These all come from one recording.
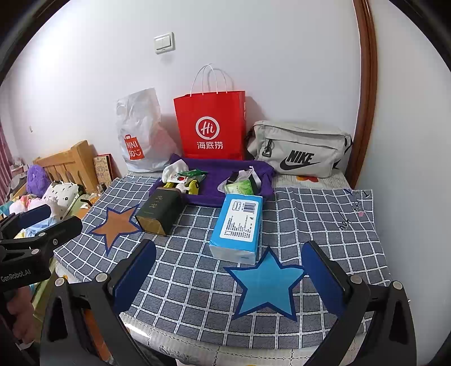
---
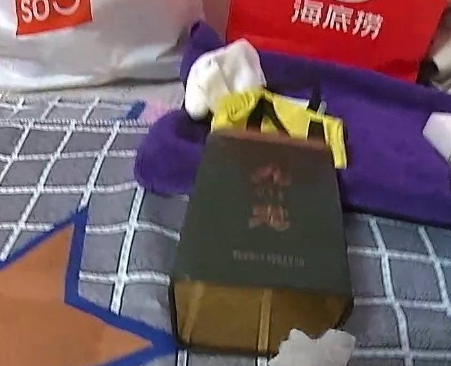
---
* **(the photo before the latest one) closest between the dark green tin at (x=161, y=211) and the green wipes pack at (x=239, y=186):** the dark green tin
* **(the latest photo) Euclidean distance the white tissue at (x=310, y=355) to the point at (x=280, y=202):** 8.9cm
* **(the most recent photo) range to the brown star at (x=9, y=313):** 20.0cm
